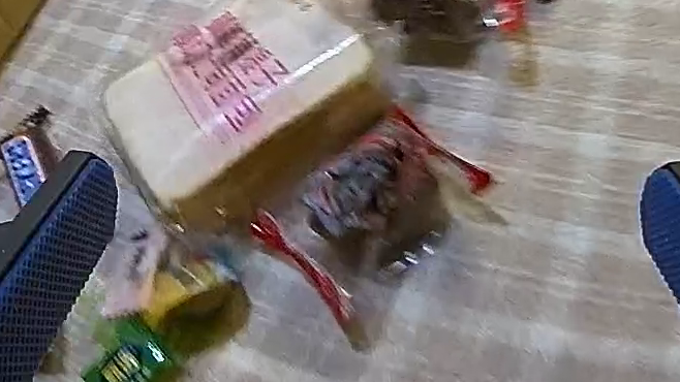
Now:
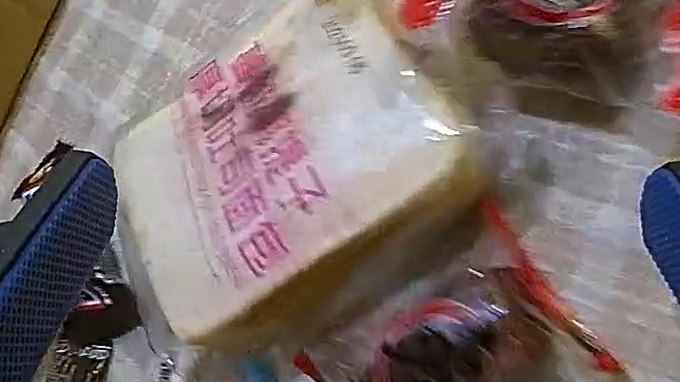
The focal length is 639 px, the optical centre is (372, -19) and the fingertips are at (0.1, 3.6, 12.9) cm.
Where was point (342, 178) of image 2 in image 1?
[292, 81]
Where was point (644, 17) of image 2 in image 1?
out of view
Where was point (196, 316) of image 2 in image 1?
[179, 182]
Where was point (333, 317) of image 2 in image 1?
[277, 190]
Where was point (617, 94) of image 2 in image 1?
[472, 31]
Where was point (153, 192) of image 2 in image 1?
[140, 113]
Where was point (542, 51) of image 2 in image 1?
[421, 4]
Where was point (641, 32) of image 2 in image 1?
[483, 1]
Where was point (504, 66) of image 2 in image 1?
[394, 23]
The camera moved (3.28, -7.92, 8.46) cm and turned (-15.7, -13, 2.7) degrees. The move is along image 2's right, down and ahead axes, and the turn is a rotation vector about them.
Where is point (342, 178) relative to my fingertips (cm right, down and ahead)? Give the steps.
In image 1: (292, 81)
Lens distortion: small
Without the rotation = (292, 81) rotated by (15.7, 13, -2.7) degrees = (439, -96)
Shift in y = -96 - 178 = -274 px
Pixels from centre = -96 - (-19) = -77 px
Depth = (focal length × move down - pixels from centre × move ahead) / shift = (639 × (-7.92) - (-77) × 8.46) / (-274) = (-5060.88 - (-651.42)) / (-274) = -4409.46 / (-274) = 16.1 cm
Right of the camera ≈ -0.8 cm
Down from the camera ≈ 5.2 cm
Offset = (right, down, depth) - fingertips = (-0.8, 5.2, 16.1) - (0.1, 3.6, 12.9) = (-0.9, 1.6, 3.2) cm
Would the fingertips close on that exact spot? no
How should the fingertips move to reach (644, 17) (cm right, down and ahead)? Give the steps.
In image 1: out of view, so can't triangulate
Estimated depth ≈ 15.8 cm
Right of the camera ≈ 7.2 cm
Down from the camera ≈ 1.0 cm
Offset = (right, down, depth) - fingertips = (7.2, 1.0, 15.8) - (0.1, 3.6, 12.9) = (7.1, -2.6, 2.9) cm
Would the fingertips close on that exact spot? no
